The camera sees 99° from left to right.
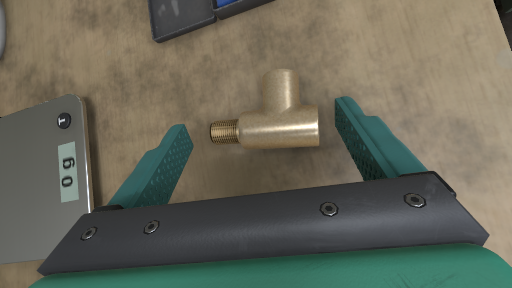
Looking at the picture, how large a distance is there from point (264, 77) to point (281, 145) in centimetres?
5.6

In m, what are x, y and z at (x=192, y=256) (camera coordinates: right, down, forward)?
(-0.016, 0.028, 0.055)

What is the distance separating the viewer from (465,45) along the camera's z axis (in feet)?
0.535

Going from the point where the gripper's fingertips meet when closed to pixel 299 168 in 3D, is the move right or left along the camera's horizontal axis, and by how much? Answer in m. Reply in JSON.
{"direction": "right", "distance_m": 0.035}

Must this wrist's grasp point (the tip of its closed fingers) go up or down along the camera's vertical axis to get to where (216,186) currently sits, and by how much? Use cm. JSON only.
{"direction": "down", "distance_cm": 5.3}

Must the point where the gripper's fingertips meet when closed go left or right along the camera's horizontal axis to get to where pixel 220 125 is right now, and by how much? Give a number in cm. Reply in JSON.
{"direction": "left", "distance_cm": 3.1}

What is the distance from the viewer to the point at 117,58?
250 mm

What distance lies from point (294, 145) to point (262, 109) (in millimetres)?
37

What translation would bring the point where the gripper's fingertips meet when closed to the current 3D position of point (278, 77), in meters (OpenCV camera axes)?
(0.015, -0.037, 0.016)

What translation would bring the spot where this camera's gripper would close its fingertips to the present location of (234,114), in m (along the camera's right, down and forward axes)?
(-0.022, -0.014, 0.055)

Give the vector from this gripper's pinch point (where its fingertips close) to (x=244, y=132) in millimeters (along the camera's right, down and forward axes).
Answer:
(-11, 5, 17)

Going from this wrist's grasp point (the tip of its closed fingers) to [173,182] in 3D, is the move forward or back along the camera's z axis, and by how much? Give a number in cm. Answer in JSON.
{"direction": "back", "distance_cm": 2.4}

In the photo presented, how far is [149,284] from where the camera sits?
50 millimetres

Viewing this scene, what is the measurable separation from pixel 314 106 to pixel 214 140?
84 millimetres

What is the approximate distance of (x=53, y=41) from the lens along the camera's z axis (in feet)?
0.919

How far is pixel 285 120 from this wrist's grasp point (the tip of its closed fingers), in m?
0.022

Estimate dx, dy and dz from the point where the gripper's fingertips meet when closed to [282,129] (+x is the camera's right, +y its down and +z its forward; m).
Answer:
(0.017, 0.003, 0.010)

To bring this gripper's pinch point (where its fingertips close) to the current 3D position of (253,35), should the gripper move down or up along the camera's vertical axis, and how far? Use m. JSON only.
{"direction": "up", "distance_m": 0.088}

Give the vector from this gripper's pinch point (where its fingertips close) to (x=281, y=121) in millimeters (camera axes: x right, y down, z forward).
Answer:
(17, -3, 10)

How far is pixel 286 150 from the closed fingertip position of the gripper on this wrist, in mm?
50
